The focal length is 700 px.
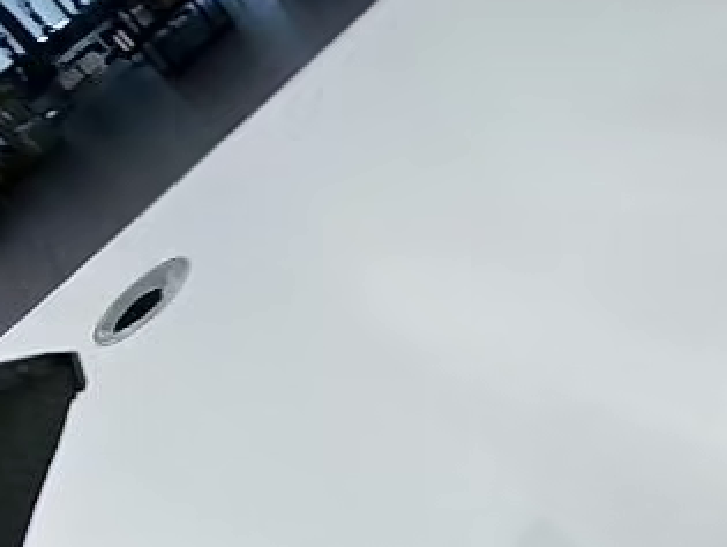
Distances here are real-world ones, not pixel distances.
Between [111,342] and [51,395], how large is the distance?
1.052ft

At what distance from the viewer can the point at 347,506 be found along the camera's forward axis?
0.202 meters

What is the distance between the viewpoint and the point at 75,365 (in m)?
0.107

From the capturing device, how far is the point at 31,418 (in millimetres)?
93

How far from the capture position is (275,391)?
0.892 feet

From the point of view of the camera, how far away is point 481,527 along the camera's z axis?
0.552 ft

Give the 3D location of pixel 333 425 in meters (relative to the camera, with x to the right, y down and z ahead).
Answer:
(-0.010, 0.051, 0.235)

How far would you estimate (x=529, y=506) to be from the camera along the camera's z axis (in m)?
0.164

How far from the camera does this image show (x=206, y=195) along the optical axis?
492mm

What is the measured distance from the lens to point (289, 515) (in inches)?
8.49

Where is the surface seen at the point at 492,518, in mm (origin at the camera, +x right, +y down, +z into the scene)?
(32, 62, 168)

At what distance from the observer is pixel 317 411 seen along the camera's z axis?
0.246 metres

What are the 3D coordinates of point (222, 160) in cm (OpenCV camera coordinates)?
(-9.7, -7.8, 52.7)
